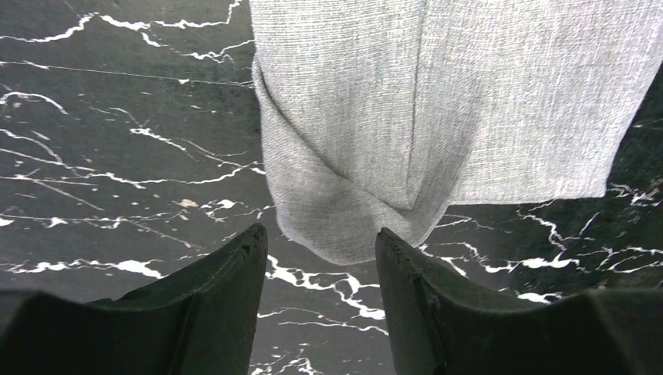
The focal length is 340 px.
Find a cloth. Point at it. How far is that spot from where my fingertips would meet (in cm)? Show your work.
Where the fingertips would meet: at (319, 231), depth ≈ 14.9 cm
Cloth: at (442, 103), depth ≈ 14.7 cm
Ahead = object depth − fingertip depth = 14.7 − 14.9 = -0.2 cm
Right of the fingertips ≈ 5.4 cm
Down from the fingertips ≈ -5.6 cm
Distance = √(ahead² + right² + down²) = √((-0.2)² + 5.4² + (-5.6)²) = 7.8 cm
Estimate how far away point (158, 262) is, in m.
0.216
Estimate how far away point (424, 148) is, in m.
0.154
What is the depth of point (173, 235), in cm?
20.3
